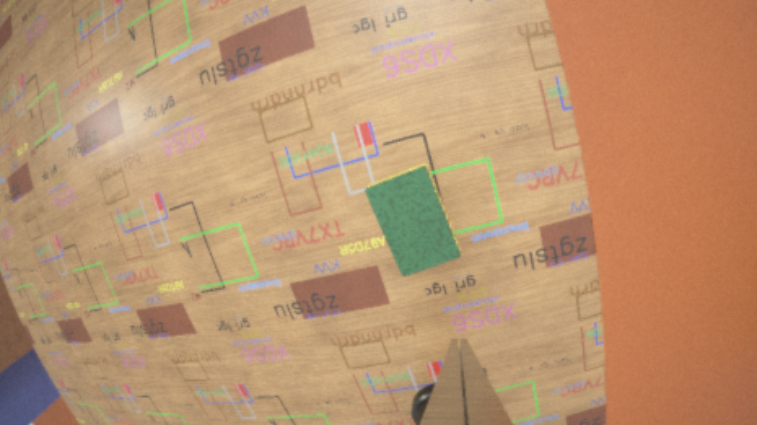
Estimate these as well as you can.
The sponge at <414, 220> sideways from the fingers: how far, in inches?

1.4 inches to the left

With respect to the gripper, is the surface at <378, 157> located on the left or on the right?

left

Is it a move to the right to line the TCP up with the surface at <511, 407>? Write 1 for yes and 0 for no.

1

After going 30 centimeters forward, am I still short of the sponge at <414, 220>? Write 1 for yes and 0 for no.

0

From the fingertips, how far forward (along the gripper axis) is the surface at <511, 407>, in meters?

0.258 meters

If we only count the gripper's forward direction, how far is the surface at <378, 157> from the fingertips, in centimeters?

26.3 centimeters

